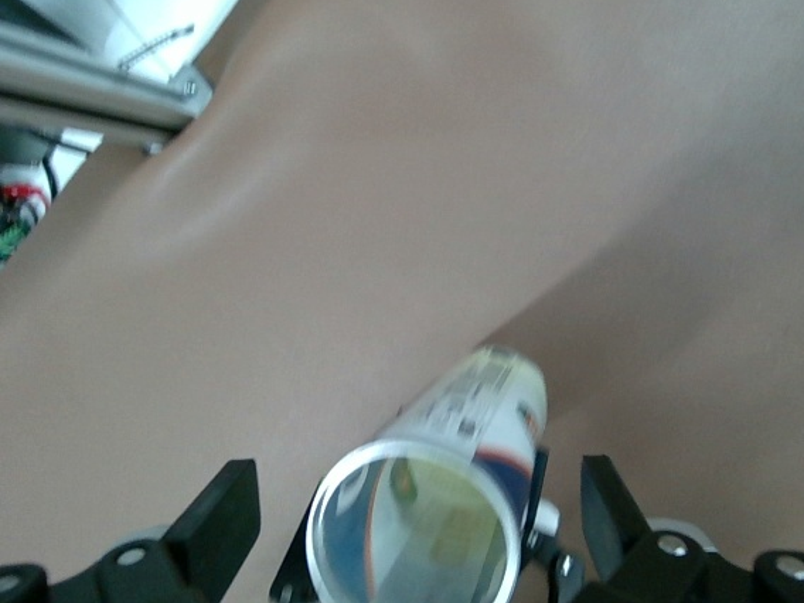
What is the two-direction offset between the gripper axis and the can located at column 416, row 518, in millimetres?
Answer:
Left 4 mm and down 44 mm
Suppose you drive the end effector forward by 30 mm. Would you still come up short of the can? (Y/N)
Answer:
Y
